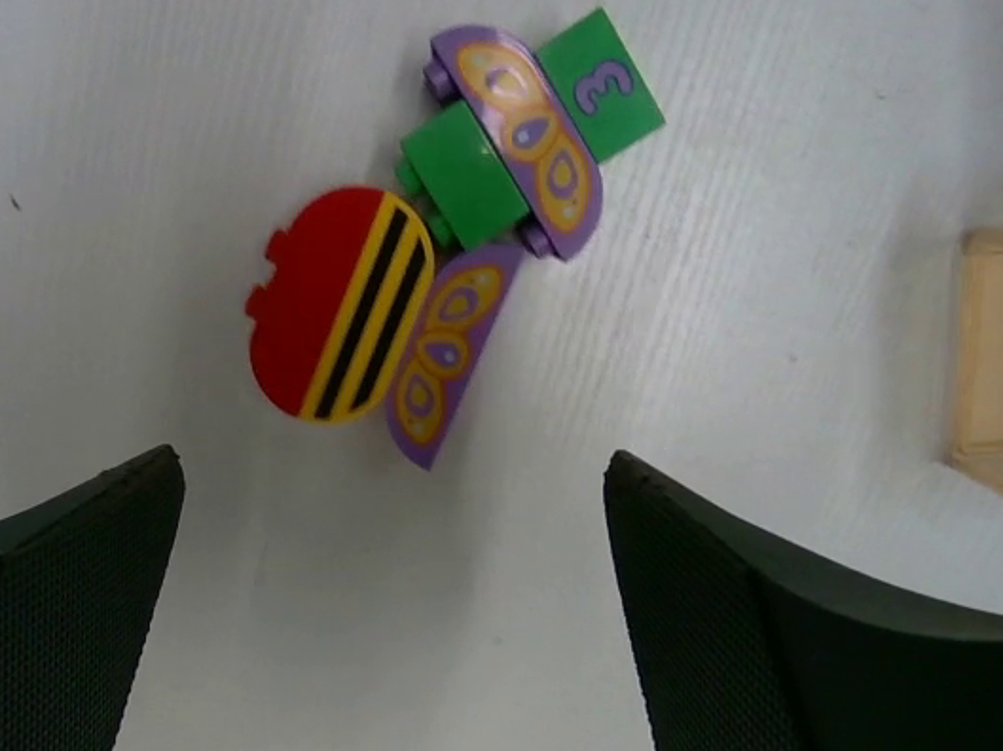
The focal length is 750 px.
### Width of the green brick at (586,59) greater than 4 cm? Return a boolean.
false

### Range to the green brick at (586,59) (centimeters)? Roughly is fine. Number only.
18

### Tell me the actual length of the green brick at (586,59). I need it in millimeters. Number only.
31

